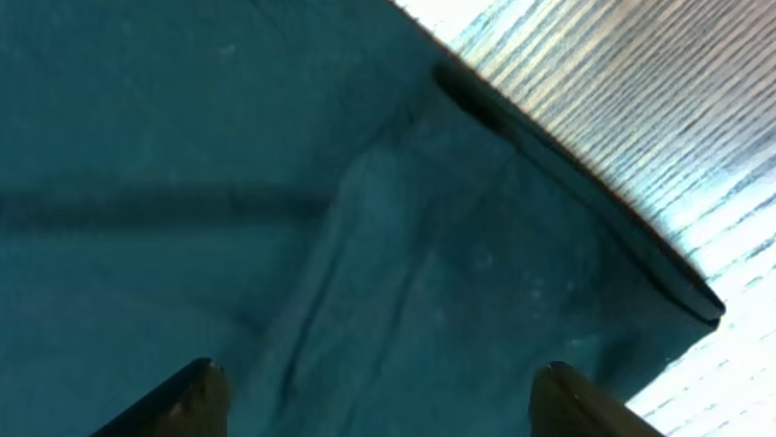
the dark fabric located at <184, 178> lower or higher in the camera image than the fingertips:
higher
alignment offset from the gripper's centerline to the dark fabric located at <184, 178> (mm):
left: 80 / down: 21
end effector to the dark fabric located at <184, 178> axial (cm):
13.7
